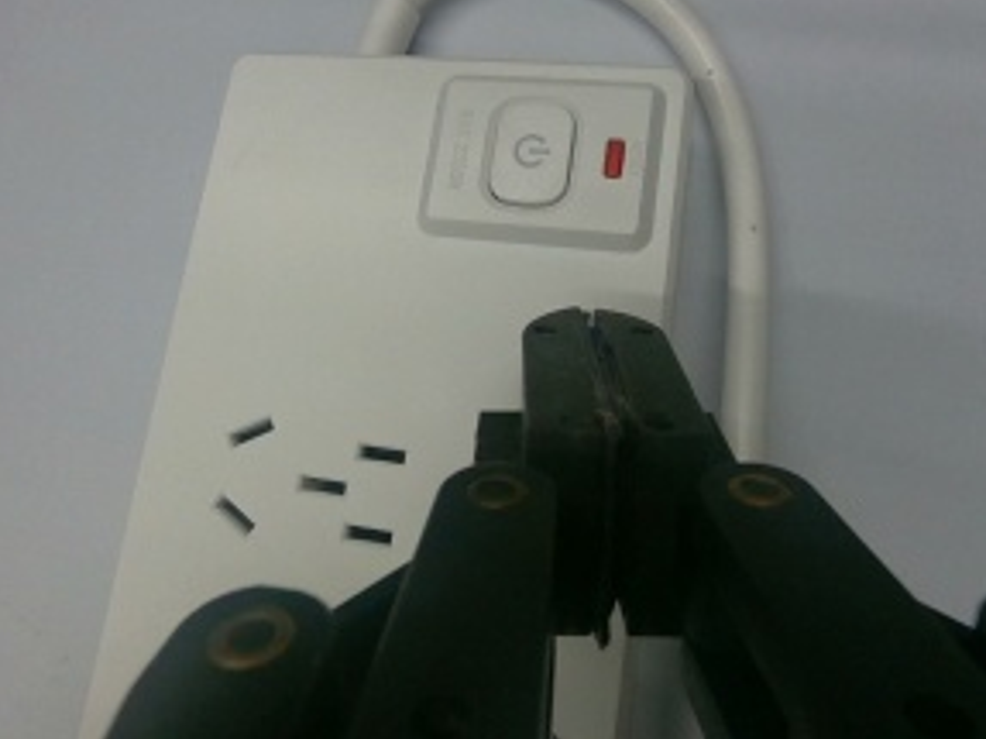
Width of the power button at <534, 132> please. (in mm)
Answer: ~13 mm
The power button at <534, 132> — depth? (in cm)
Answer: ~12.3 cm
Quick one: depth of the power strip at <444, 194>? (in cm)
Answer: ~12.4 cm
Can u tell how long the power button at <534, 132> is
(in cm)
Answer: ~1.8 cm
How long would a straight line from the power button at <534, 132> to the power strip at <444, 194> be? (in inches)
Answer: ~0.7 in
